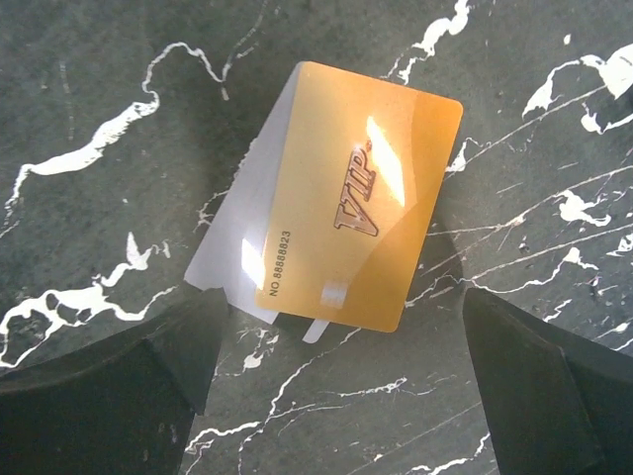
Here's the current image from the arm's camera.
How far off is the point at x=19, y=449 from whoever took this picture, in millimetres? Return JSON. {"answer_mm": 60}
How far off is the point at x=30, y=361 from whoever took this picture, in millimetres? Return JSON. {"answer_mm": 166}
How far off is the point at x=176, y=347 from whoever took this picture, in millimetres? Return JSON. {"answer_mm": 110}
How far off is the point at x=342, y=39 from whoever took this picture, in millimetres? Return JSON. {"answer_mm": 132}
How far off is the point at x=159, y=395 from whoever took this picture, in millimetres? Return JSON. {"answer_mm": 100}
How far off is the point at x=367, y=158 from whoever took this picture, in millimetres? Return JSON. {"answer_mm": 141}
